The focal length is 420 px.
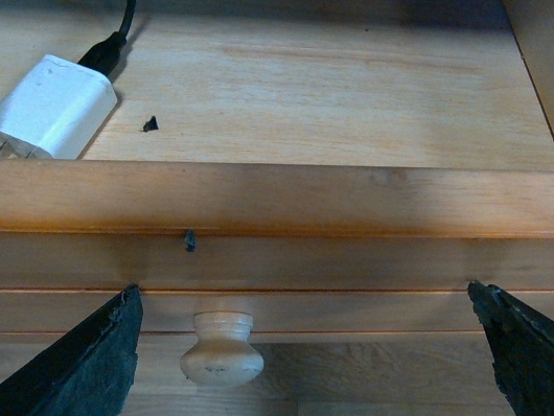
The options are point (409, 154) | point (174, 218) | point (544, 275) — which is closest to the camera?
point (174, 218)

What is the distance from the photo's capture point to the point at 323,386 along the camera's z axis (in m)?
0.441

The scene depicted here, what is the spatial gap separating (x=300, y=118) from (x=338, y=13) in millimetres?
85

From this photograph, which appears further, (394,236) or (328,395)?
(328,395)

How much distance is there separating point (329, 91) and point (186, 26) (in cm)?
8.9

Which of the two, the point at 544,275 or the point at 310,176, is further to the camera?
the point at 544,275

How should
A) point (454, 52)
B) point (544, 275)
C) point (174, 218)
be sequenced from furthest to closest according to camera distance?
point (454, 52)
point (544, 275)
point (174, 218)

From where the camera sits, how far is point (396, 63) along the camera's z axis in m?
0.237

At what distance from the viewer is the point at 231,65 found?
0.222m

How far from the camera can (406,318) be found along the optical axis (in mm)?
125

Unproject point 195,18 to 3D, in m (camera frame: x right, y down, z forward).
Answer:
(-0.046, -0.108, 0.234)

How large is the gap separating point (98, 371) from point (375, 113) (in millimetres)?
185

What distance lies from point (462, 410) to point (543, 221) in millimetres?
441

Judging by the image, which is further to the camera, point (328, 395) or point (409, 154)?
point (328, 395)

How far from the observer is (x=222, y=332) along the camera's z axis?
11.2 centimetres

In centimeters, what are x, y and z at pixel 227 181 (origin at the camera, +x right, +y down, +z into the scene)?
(-0.9, -0.5, 7.6)

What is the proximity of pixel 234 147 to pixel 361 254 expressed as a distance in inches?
5.02

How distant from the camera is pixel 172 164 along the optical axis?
0.076 meters

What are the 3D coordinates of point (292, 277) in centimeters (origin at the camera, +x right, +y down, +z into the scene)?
(0.3, 1.6, 9.5)

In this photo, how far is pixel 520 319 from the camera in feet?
0.273

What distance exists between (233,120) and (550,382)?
0.166 metres

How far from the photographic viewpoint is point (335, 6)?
0.251m

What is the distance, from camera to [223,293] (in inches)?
4.13
